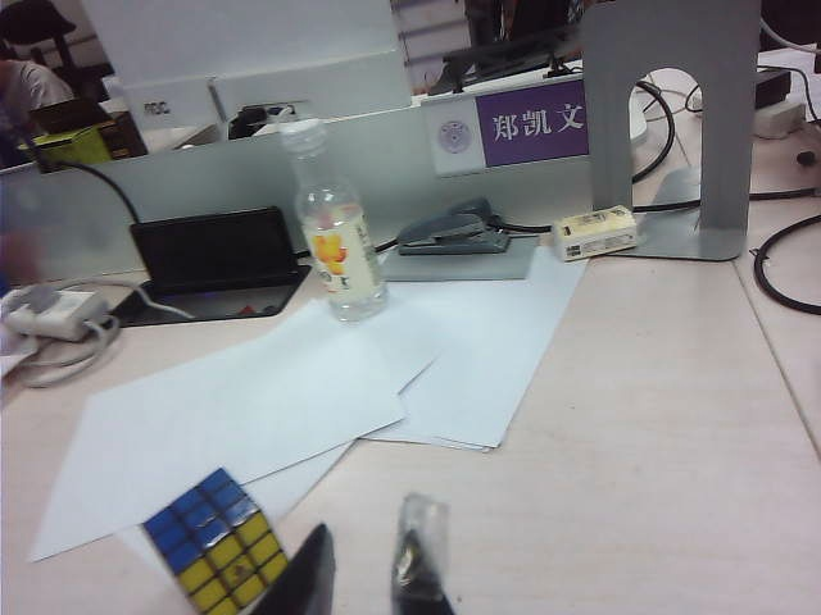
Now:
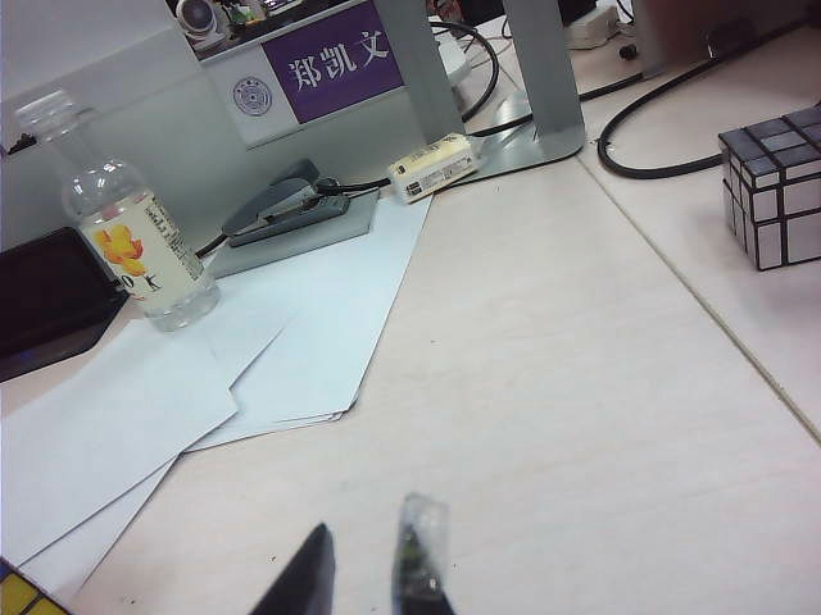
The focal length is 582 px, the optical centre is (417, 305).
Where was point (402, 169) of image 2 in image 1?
[567, 230]
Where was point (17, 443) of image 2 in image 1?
[220, 383]
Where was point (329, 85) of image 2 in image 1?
[522, 141]
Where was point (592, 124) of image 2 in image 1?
[754, 230]
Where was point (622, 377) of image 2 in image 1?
[733, 496]
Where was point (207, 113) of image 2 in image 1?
[412, 141]
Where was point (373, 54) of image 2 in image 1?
[569, 124]
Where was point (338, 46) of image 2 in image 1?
[540, 111]
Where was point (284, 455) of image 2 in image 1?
[440, 467]
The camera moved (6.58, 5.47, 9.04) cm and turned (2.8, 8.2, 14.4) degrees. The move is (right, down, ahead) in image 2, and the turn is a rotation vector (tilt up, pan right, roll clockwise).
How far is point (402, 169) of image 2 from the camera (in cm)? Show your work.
In image 1: (567, 230)
Lens distortion: small
Corrected for the turn = (567, 230) rotated by (-2.8, -8.2, -14.4) degrees = (462, 236)
Disparity in y = 236 - 169 = 67 px
Pixels from centre = 236 - 305 = -69 px
Depth = (focal length × move down - pixels from centre × move ahead) / disparity = (582 × 5.47 - (-69) × 9.04) / 67 = (3183.54 - (-623.76)) / 67 = 3807.3 / 67 = 56.8 cm
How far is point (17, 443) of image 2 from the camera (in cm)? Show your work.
In image 1: (220, 383)
Lens distortion: small
Corrected for the turn = (220, 383) rotated by (-2.8, -8.2, -14.4) degrees = (152, 478)
Disparity in x = 152 - 17 = 135 px
Pixels from centre = 152 - 417 = -265 px
Depth = (focal length × move right - pixels from centre × move ahead) / disparity = (582 × 6.58 - (-265) × 9.04) / 135 = (3829.56 - (-2395.6)) / 135 = 6225.16 / 135 = 46.1 cm
